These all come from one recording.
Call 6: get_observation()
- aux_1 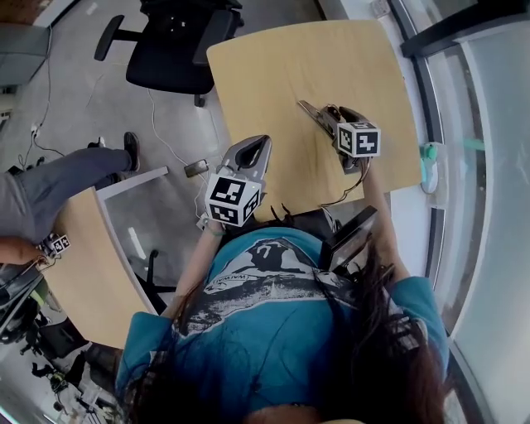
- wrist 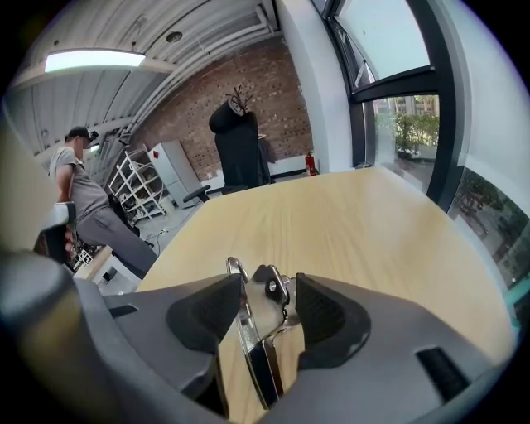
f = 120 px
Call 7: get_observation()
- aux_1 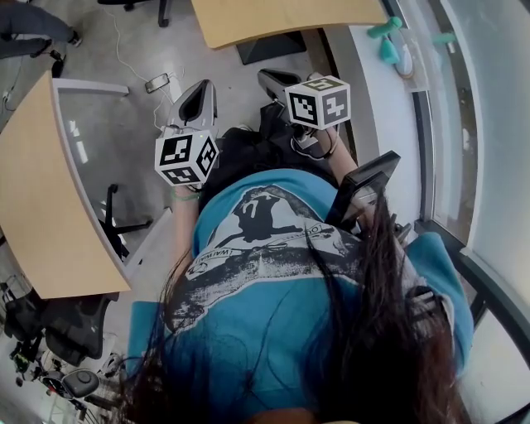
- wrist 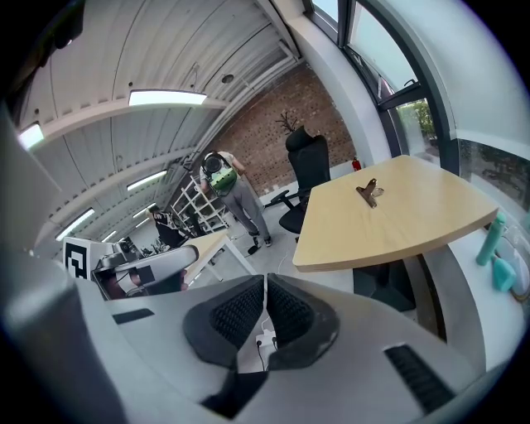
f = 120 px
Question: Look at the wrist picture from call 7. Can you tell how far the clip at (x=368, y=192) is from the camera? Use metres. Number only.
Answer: 0.369

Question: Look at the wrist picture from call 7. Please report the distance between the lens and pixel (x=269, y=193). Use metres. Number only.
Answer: 3.405

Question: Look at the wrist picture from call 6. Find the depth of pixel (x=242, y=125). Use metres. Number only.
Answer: 0.621

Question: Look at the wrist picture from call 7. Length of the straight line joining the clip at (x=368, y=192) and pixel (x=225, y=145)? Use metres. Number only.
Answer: 3.556

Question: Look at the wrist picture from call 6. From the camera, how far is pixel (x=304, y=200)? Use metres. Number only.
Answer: 0.261

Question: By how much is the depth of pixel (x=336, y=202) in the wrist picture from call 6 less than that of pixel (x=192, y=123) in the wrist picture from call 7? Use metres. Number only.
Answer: 2.184

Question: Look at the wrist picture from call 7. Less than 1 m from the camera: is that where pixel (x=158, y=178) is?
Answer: No

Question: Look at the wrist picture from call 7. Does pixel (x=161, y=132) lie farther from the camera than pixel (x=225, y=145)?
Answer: No

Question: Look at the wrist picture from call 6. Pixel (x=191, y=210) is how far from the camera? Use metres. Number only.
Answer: 2.513

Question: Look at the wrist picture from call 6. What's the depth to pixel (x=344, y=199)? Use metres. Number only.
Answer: 0.222

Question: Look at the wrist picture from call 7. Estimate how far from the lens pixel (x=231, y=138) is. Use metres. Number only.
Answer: 2.926

